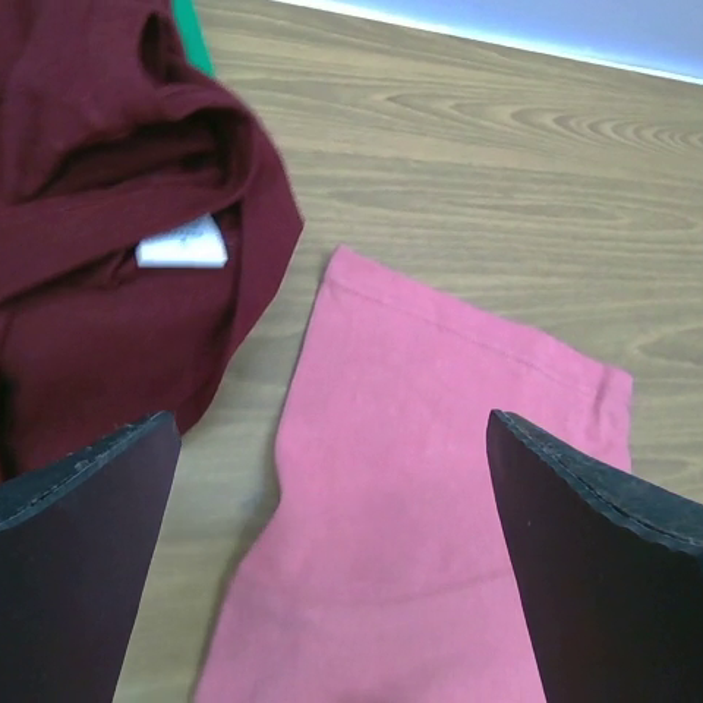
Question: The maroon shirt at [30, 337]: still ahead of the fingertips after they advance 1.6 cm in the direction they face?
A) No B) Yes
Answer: B)

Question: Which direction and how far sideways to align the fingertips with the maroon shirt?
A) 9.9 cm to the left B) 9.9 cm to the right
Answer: A)

